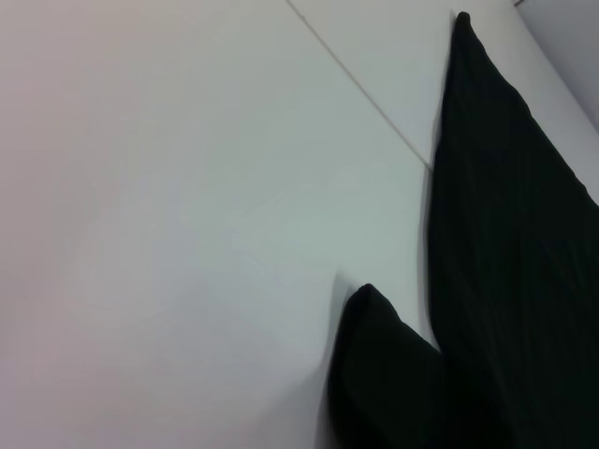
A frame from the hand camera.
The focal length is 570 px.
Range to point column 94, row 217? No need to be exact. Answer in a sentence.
Point column 94, row 217 has a depth from the camera of 174mm.
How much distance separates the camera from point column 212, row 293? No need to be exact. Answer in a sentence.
The estimated depth of point column 212, row 293 from the camera is 196mm.
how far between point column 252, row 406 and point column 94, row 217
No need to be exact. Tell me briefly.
Straight-line distance, point column 252, row 406 to point column 94, row 217: 79mm.
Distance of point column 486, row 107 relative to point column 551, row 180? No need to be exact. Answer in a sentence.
Measured in 3D, the distance from point column 551, row 180 to point column 486, row 107 is 115mm.
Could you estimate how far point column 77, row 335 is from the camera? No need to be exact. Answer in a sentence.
The camera depth at point column 77, row 335 is 154mm.
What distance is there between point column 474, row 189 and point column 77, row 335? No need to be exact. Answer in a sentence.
The distance from point column 474, row 189 to point column 77, row 335 is 320mm.
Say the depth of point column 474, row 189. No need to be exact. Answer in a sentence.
Point column 474, row 189 lies at roughly 408mm from the camera.
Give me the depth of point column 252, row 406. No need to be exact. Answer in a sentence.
From the viewpoint of this photo, point column 252, row 406 is 188mm away.
